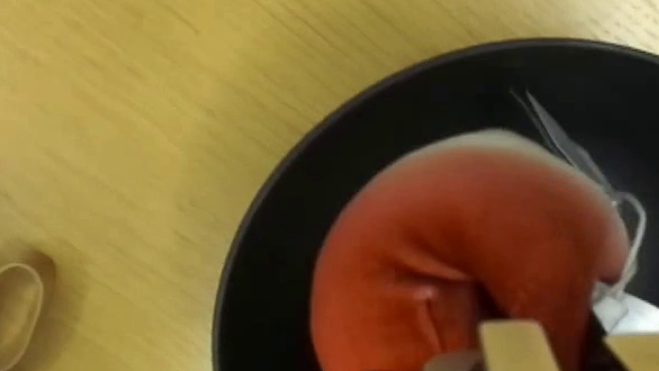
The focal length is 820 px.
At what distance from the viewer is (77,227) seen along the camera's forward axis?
28.7cm

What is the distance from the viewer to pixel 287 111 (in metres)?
0.27

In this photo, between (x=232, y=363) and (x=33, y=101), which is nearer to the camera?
(x=232, y=363)

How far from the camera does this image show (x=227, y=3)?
26.1 cm

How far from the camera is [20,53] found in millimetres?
270

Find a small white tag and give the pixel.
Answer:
(633, 313)

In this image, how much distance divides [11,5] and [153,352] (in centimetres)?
12.6

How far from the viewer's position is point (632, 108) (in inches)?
8.79

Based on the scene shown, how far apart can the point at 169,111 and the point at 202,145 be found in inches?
0.60

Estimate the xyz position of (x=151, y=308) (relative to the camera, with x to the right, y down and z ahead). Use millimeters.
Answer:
(-63, 44, 294)

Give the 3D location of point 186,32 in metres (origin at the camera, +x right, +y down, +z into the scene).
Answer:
(-0.045, -0.048, 0.265)

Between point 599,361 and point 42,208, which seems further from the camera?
point 42,208

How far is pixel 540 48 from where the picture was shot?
20.3 centimetres

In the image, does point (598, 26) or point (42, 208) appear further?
point (42, 208)

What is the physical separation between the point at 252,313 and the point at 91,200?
8.1 cm

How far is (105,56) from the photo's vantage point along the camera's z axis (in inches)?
10.58

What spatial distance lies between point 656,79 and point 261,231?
0.363ft

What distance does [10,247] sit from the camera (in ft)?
0.95
